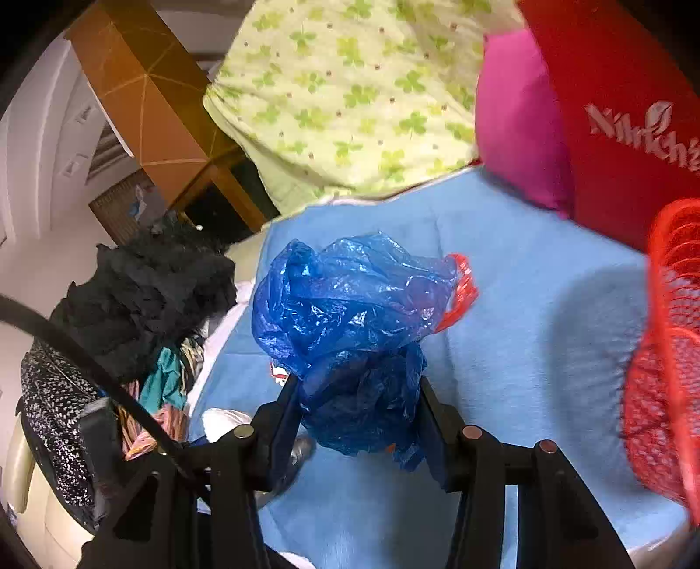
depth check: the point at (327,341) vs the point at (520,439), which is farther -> The point at (520,439) lies farther out.
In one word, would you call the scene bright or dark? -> Bright
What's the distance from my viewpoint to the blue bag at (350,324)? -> 10.6 cm.
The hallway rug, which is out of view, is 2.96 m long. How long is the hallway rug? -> 2.96 m
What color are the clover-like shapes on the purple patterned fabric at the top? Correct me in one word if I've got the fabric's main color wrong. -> Yellow
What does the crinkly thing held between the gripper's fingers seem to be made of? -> Thin, shiny plastic
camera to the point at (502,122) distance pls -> Estimated at 33.8 cm.
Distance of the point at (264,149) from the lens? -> Approximately 94.2 cm.
